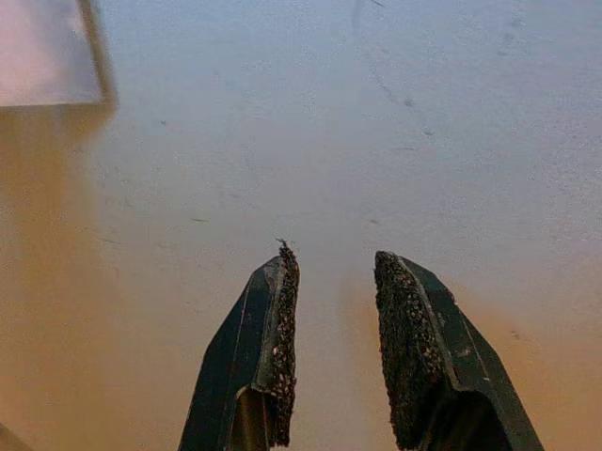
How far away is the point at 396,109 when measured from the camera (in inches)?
5.36

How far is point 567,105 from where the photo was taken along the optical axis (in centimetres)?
11.1

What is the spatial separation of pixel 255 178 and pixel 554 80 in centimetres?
12.1

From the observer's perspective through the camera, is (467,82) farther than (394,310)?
Yes

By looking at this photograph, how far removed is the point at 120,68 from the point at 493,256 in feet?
0.627

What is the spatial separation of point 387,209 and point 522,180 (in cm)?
4.8

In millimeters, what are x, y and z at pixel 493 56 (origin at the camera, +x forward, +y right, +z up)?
(116, 59, 50)

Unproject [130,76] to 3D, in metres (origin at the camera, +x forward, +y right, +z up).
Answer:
(0.190, -0.086, 0.073)

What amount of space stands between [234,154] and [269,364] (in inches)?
5.02

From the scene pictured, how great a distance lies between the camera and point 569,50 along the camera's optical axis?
107 mm

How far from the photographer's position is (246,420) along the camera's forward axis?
67mm

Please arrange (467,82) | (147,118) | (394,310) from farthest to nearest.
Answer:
(147,118), (467,82), (394,310)

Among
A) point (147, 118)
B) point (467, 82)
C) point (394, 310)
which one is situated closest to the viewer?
point (394, 310)

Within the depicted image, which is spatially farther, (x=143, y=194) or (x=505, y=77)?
(x=143, y=194)

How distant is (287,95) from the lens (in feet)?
0.511

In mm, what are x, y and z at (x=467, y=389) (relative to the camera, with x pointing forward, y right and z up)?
(65, 29, -29)

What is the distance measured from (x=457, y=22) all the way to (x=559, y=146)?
4.9cm

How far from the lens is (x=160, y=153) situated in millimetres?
204

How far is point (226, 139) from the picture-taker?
0.592 ft

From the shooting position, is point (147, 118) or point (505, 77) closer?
point (505, 77)

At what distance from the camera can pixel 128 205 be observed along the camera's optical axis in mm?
235

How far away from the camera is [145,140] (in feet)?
0.670

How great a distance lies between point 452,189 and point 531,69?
43mm
